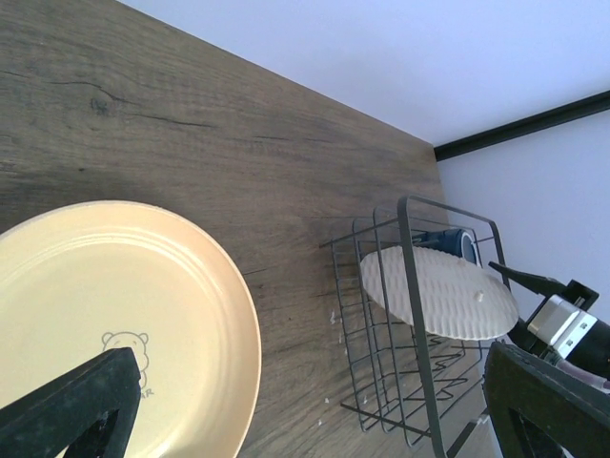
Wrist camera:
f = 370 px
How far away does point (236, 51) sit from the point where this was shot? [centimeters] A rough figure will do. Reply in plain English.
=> Roughly 38 centimeters from the viewpoint.
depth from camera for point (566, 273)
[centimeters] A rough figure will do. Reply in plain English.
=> 75 centimeters, roughly.
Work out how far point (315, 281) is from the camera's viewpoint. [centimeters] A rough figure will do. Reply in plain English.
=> It's 41 centimeters away.
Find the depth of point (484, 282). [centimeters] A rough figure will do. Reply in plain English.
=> Approximately 42 centimeters.
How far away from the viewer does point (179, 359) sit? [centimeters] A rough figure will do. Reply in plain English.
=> 27 centimeters, roughly.
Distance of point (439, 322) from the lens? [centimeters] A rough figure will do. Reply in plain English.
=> Looks like 35 centimeters.
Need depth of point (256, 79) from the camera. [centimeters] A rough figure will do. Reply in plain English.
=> Looks like 40 centimeters.
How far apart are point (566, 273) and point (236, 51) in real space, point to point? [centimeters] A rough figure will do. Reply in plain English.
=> ~75 centimeters
